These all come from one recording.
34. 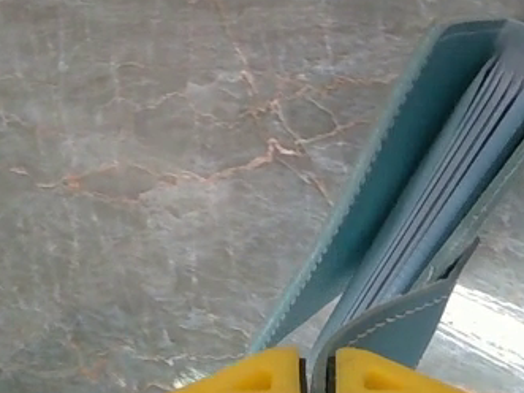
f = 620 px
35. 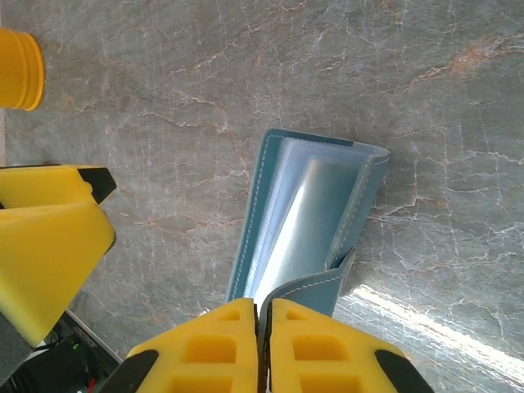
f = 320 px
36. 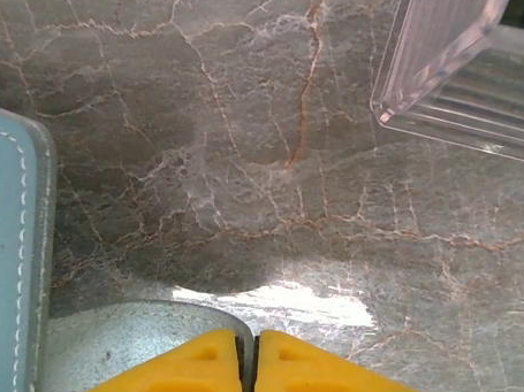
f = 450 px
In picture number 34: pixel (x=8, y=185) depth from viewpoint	13.6 inches
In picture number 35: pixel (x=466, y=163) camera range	6.3 inches
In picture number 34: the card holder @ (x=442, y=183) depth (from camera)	7.0 inches
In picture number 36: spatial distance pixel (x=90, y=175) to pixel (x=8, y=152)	1.5 inches
